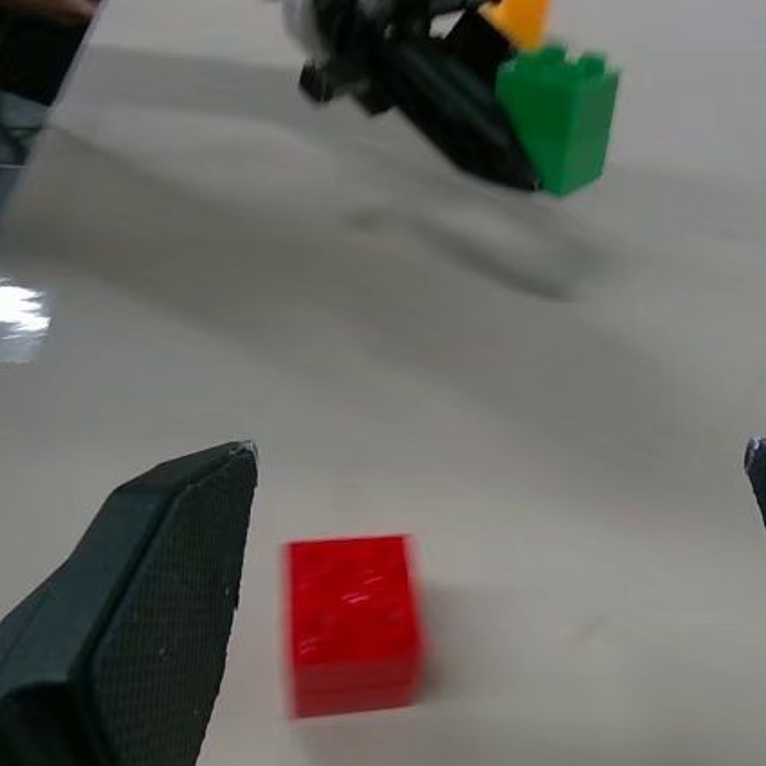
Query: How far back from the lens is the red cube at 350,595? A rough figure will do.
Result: It's roughly 16 centimeters from the lens.
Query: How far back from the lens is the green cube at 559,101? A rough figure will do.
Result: It's roughly 24 centimeters from the lens.
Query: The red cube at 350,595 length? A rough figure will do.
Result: It measures roughly 4 centimeters.
